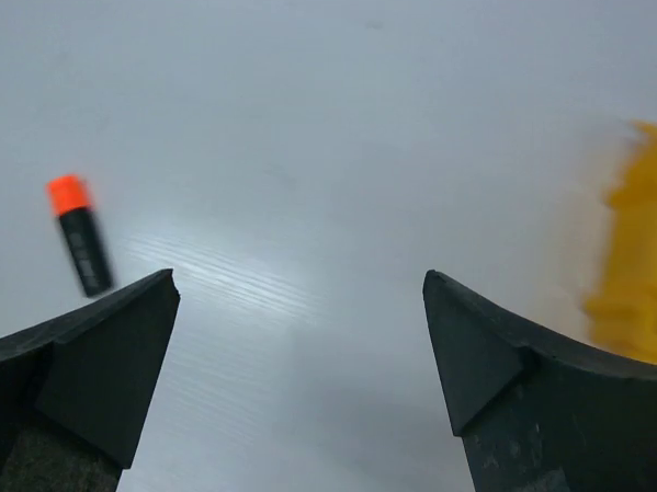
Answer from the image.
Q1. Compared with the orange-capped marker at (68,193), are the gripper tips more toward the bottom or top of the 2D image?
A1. Bottom

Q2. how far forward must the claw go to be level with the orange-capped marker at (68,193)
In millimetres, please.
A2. 170

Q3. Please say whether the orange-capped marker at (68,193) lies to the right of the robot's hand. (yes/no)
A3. No

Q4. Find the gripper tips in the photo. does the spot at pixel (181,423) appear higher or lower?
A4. Lower

